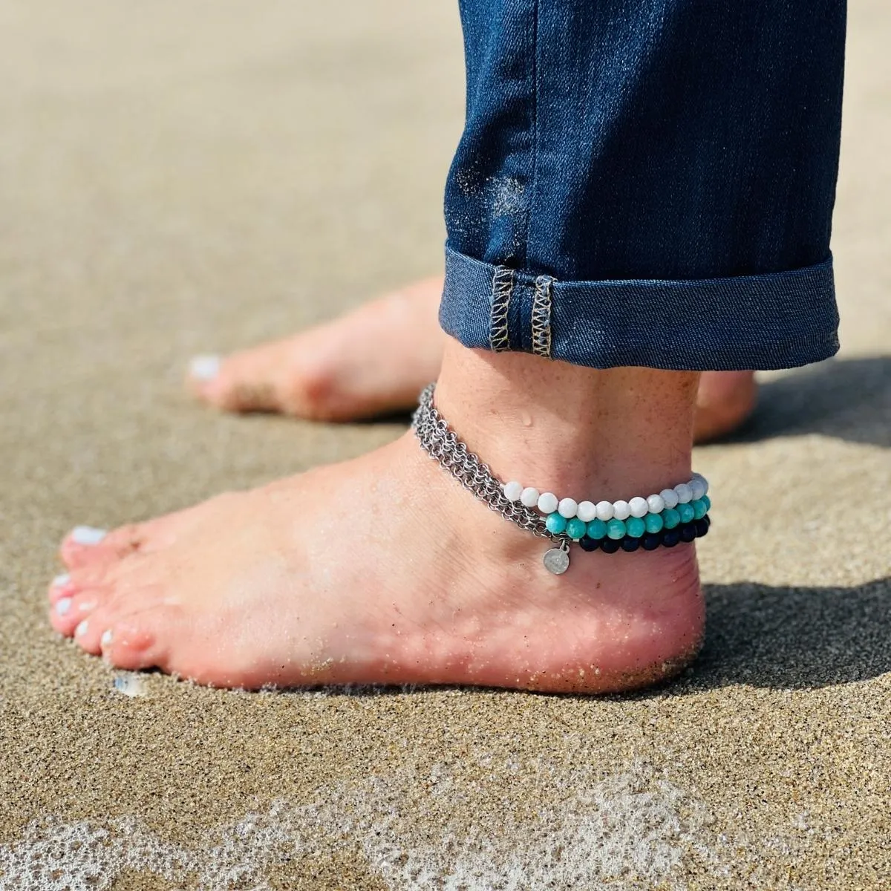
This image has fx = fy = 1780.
<question>Measure the rolled jean cuff for me, longest side. Give it in inches. Number only.</question>
<answer>5.5</answer>
<question>Guess how far the silver chain anklet at pixel (553, 523) is from the lens. Give it in inches. Number only.</question>
<answer>26.4</answer>
<question>How much length does the silver chain anklet at pixel (553, 523) have? Give it in inches. Number only.</question>
<answer>4.6</answer>
